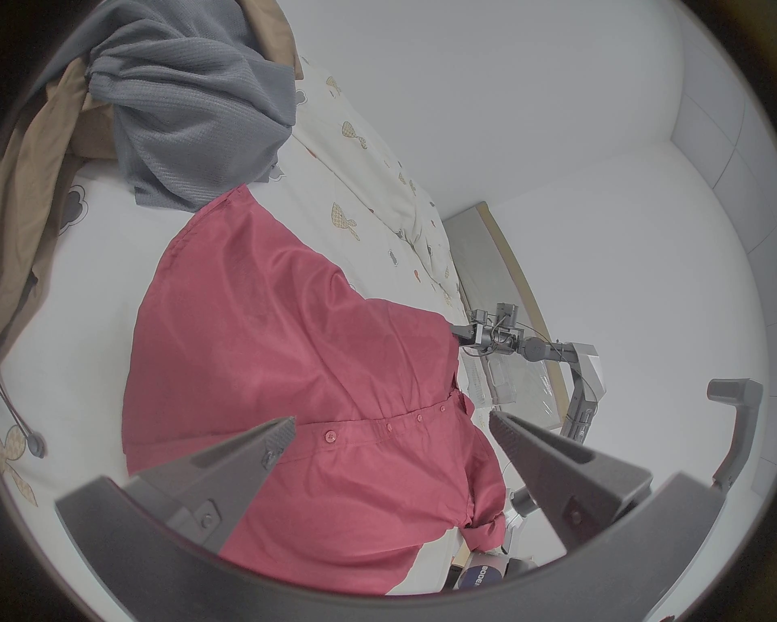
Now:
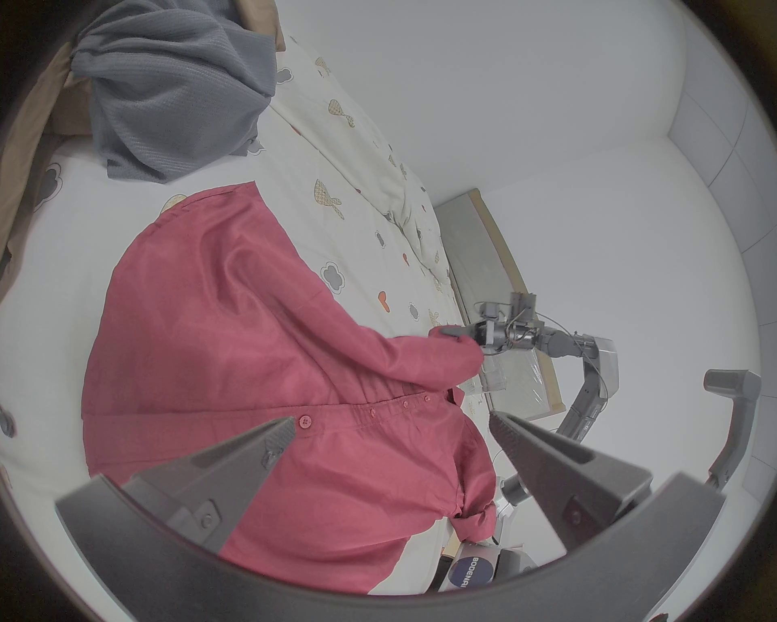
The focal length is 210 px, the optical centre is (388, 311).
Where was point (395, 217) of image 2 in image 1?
[406, 234]
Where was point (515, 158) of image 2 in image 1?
[522, 170]
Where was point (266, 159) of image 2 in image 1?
[286, 184]
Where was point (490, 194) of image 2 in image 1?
[497, 207]
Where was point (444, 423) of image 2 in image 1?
[455, 435]
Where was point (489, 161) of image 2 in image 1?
[496, 175]
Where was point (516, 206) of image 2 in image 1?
[523, 218]
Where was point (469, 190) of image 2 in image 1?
[477, 204]
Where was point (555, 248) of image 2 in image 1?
[563, 259]
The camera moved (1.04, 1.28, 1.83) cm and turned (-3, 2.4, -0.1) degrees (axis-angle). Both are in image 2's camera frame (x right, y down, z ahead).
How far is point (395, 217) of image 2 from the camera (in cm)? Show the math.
Match in image 1: (406, 234)
Lens distortion: small
With the camera's turn undone = (406, 234) rotated by (3, -2.4, 0.1) degrees = (398, 222)
Shift in y = 222 - 217 = 5 px, too small to triangulate
Depth ≈ 62.0 cm
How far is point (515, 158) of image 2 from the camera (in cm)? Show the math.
Match in image 1: (522, 170)
Lens distortion: too large to triangulate
Depth ≈ 105.0 cm
